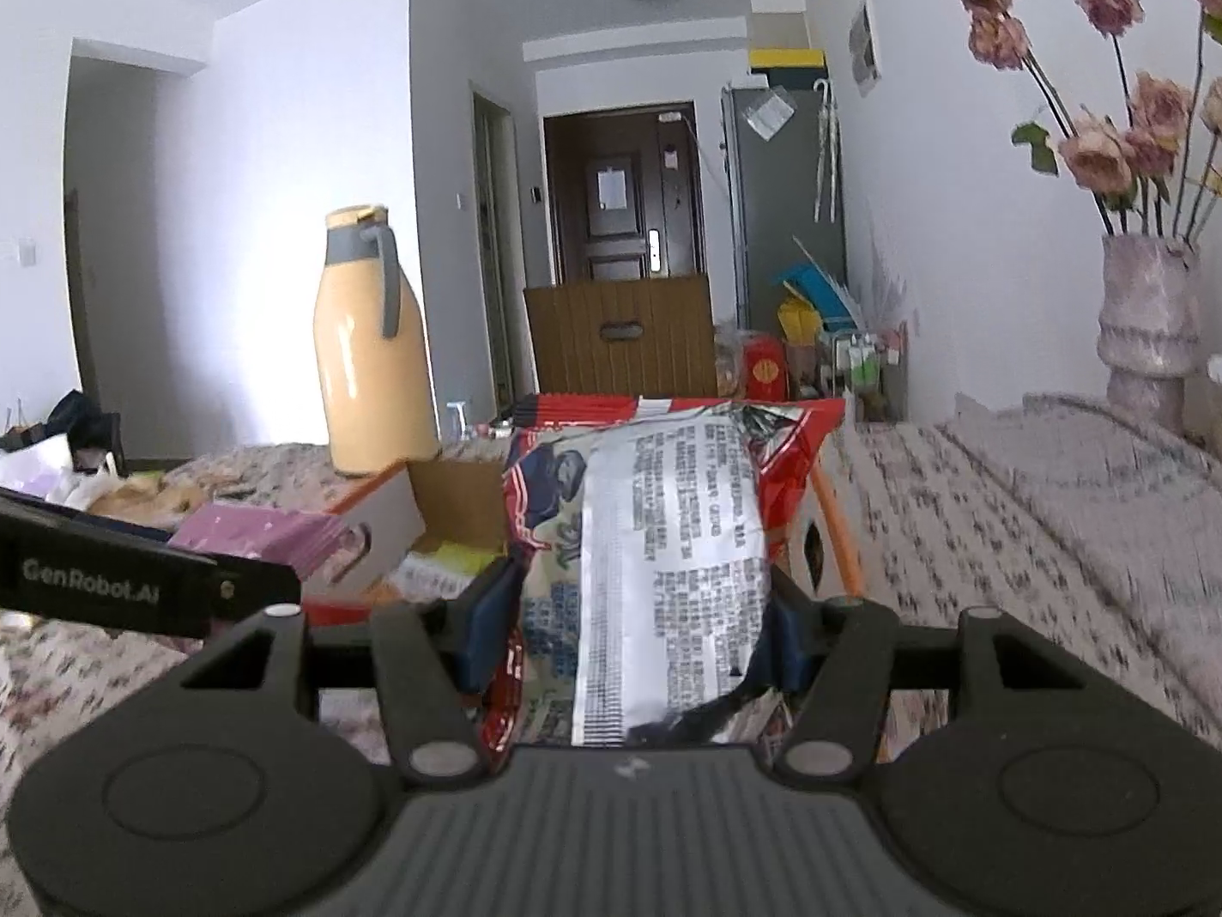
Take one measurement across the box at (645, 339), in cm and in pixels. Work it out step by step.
Actual size ≈ 37.7 cm
Opposite edges: (533, 345), (713, 336)
Apparent size = √((713 − 533)² + (345 − 336)²) = 180 px
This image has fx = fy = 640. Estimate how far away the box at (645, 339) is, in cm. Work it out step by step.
Distance = focal length × actual size ÷ apparent size = 640 × 37.7 ÷ 180 = 134.0 cm
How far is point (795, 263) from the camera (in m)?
3.036
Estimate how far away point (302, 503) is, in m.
0.612
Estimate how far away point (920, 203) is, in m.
1.727
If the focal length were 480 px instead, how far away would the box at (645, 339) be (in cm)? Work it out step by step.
Distance = focal length × actual size ÷ apparent size = 480 × 37.7 ÷ 180 = 100.5 cm
